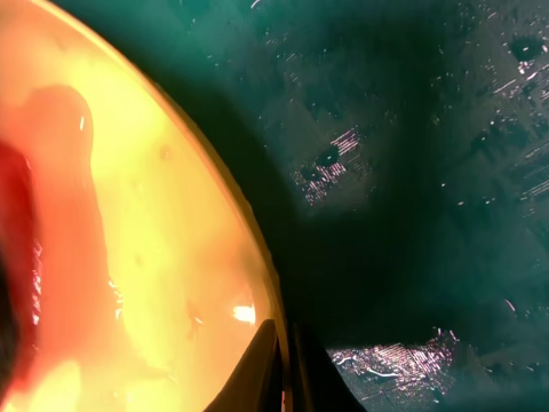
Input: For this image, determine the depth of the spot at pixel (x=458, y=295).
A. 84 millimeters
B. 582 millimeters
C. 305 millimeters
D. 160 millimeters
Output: A
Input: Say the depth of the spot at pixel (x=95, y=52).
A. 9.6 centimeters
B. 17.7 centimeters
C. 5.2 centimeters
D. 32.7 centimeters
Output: A
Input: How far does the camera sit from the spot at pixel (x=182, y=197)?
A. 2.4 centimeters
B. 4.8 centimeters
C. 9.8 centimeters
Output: C
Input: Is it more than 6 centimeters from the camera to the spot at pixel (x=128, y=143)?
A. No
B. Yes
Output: B
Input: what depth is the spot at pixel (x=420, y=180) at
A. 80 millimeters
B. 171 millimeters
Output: A
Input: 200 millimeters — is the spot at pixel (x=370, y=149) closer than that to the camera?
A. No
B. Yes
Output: B
